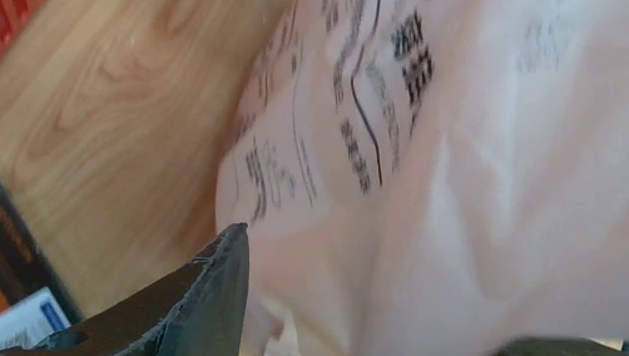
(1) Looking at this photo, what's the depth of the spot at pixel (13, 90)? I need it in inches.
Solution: approx. 11.5 inches
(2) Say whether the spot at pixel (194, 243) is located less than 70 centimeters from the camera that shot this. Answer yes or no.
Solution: yes
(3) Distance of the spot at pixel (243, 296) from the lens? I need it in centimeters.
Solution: approx. 13.8 centimeters
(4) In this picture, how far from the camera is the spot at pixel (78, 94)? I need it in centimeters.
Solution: approx. 30.2 centimeters
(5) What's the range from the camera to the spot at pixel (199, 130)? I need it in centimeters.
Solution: approx. 31.5 centimeters
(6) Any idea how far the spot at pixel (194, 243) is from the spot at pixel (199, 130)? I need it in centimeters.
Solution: approx. 6.5 centimeters
